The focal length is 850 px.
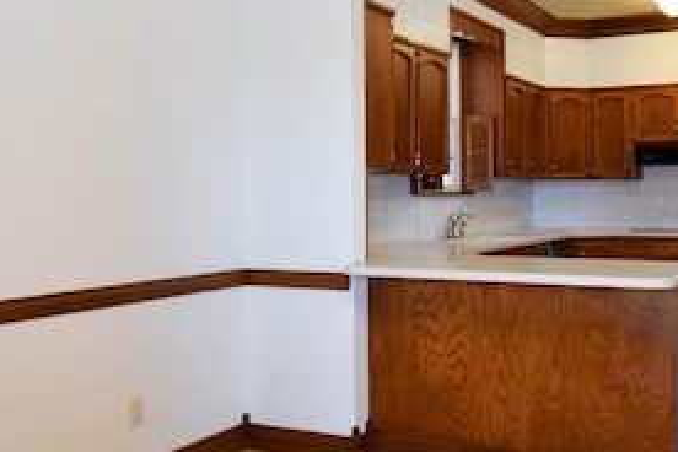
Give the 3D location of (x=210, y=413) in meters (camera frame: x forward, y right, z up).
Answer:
(4.03, -0.59, -0.87)

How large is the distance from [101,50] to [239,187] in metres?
1.04

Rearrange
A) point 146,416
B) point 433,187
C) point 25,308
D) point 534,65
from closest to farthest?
1. point 25,308
2. point 146,416
3. point 433,187
4. point 534,65

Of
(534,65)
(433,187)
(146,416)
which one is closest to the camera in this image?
(146,416)

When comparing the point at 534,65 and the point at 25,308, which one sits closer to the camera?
the point at 25,308

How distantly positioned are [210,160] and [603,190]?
186 inches

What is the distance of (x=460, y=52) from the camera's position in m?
6.24

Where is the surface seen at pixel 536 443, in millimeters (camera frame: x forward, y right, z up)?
(3661, 855, -931)

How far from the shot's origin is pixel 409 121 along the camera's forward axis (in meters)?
4.83

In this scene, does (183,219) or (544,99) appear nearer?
(183,219)

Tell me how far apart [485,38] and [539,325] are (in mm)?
2994

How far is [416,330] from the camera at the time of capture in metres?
3.96

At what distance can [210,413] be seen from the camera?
4032mm

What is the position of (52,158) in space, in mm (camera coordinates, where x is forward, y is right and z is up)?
(3220, -1055, 255)

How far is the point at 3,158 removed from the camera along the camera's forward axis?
3.04 meters

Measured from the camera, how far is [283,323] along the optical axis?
4155mm

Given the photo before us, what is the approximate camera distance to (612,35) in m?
7.29

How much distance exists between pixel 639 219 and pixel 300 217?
447 cm

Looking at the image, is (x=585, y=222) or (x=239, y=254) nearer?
(x=239, y=254)

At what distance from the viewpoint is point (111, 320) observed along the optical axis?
11.5 feet

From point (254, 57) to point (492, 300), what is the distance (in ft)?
5.44

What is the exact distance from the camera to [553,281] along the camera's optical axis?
11.3 feet

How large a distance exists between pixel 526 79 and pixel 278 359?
3759mm
